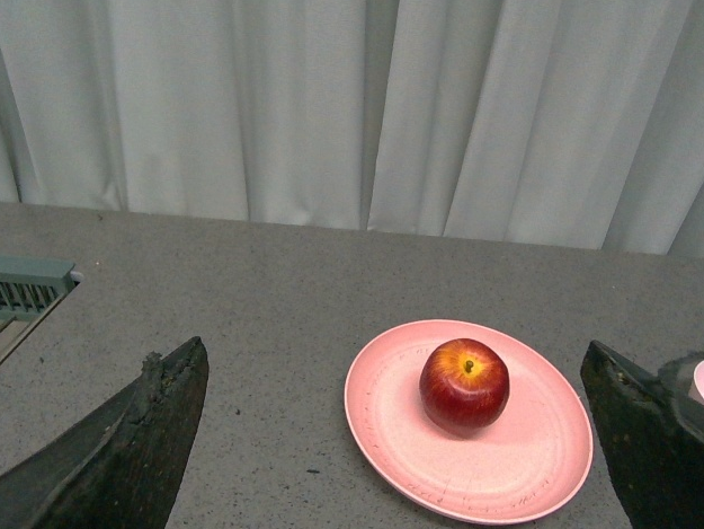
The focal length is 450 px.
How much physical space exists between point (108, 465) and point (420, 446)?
374 millimetres

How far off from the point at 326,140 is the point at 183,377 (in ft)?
2.042

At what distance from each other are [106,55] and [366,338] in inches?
21.46

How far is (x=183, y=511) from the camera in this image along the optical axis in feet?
1.123

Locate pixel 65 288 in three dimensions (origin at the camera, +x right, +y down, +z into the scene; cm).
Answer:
(-39.1, 3.2, 60.8)

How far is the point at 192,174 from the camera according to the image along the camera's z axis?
0.723 metres

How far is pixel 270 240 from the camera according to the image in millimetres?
710

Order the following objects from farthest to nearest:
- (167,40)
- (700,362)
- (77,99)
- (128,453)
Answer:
(77,99) > (167,40) > (700,362) > (128,453)

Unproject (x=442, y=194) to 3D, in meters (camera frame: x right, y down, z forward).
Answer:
(0.143, -0.111, 0.715)

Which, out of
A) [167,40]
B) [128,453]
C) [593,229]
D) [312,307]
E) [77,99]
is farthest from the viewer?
[593,229]

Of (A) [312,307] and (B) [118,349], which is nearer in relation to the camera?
(B) [118,349]

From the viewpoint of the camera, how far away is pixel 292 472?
1.234 ft

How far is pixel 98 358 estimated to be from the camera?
1.563 feet

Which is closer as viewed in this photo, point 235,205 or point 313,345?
point 313,345

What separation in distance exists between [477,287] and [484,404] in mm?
281

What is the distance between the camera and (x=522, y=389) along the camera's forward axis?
458mm

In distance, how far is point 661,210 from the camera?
0.714 metres

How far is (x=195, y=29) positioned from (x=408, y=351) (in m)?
0.505

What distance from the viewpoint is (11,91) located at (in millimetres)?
673

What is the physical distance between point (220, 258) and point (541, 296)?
462mm

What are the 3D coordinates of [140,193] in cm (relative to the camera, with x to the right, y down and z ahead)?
(-35.4, -11.9, 74.9)

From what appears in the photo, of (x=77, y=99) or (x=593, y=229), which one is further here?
(x=593, y=229)

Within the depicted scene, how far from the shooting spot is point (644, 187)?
706 mm
